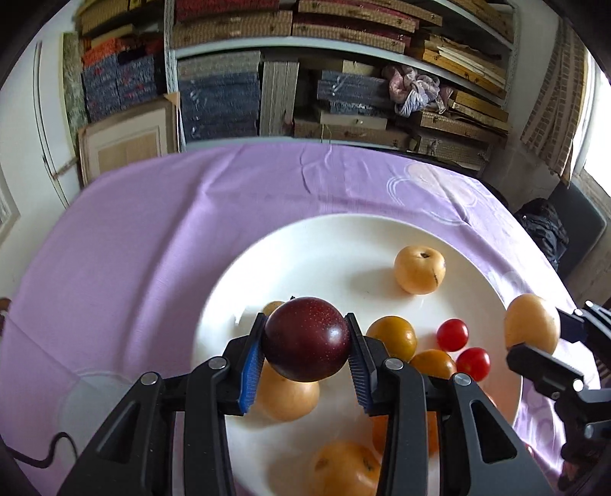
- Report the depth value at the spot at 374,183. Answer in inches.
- around 13.8 inches
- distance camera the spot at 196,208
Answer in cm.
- around 26.0 centimeters
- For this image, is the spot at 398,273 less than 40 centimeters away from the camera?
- yes
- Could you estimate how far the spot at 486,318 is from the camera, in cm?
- around 16.7 centimeters
